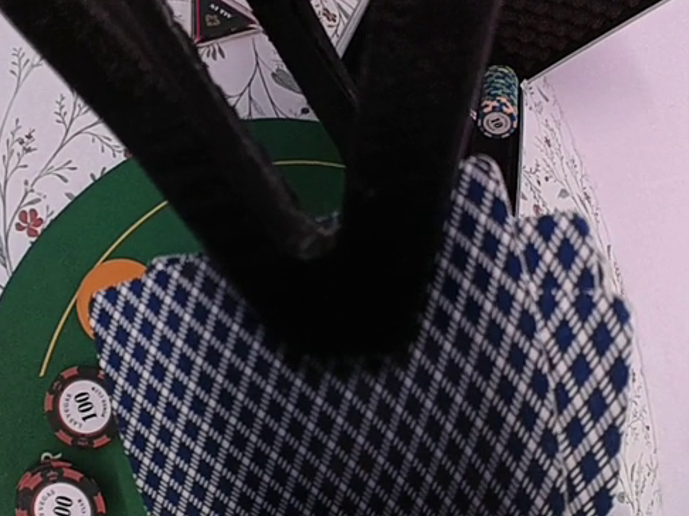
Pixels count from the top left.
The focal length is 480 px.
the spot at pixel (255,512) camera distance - 6.1cm
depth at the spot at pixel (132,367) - 6.4cm
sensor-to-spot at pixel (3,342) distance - 19.2cm
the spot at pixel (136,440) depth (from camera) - 6.4cm
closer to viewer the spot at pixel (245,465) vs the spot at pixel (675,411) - the spot at pixel (245,465)
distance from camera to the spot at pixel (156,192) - 26.3cm
